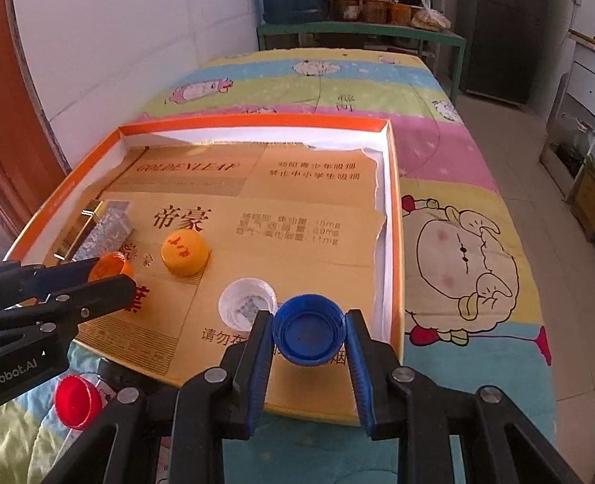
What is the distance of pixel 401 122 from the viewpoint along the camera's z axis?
296mm

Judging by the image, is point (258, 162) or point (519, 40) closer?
point (258, 162)

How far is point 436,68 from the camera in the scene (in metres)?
1.76

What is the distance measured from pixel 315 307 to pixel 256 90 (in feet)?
1.20

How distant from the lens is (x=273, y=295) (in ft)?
0.49

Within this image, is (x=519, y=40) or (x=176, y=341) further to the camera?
(x=519, y=40)

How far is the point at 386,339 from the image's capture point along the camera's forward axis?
13.1cm

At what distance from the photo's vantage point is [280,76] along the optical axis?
427 millimetres

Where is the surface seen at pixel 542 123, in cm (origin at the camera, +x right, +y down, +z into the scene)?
(177.1, -87.2, 145.0)

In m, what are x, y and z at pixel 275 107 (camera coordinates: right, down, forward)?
(-0.029, -0.166, 0.336)

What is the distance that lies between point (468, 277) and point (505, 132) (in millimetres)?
1742

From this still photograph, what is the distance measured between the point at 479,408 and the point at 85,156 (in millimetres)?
481

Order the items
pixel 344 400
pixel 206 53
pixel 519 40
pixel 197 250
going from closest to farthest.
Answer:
pixel 344 400, pixel 197 250, pixel 206 53, pixel 519 40

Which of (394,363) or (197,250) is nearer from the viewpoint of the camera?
(394,363)

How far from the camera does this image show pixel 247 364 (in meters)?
0.09

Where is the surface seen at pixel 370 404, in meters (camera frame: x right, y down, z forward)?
(0.019, 0.044, 0.070)

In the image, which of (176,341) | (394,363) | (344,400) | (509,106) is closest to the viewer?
(394,363)

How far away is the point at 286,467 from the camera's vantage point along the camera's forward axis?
4.08 inches

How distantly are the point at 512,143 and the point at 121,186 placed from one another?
69.01 inches

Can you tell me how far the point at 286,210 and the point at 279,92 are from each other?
0.829 feet

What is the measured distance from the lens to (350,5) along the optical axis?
33.40 inches

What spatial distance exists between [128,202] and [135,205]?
1.0 centimetres

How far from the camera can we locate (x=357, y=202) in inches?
7.96
